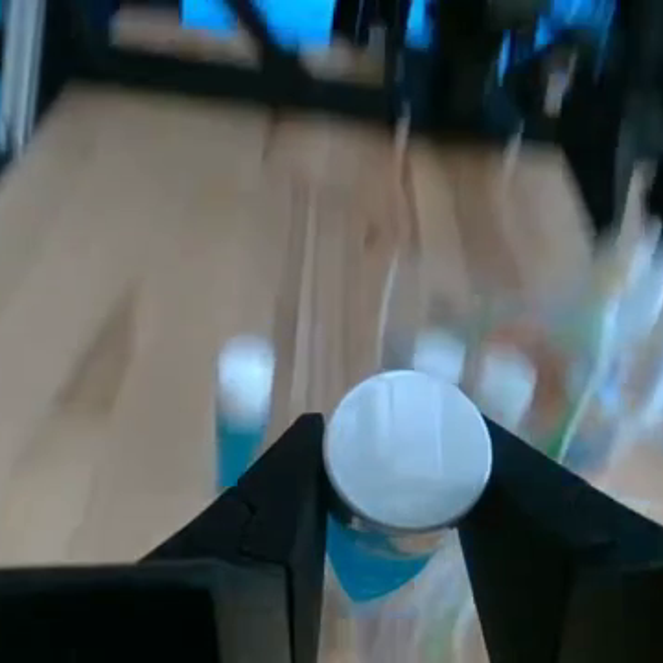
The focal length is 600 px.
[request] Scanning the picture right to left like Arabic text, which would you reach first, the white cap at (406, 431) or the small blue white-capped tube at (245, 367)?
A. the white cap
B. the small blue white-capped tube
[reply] A
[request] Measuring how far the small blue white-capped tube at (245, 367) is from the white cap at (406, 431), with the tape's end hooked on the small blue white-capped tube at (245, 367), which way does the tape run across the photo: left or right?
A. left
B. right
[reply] B
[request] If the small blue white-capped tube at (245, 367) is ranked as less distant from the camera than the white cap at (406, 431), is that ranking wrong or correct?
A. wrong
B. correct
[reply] A
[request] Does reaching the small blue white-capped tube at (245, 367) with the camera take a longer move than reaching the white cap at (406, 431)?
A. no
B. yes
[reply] B
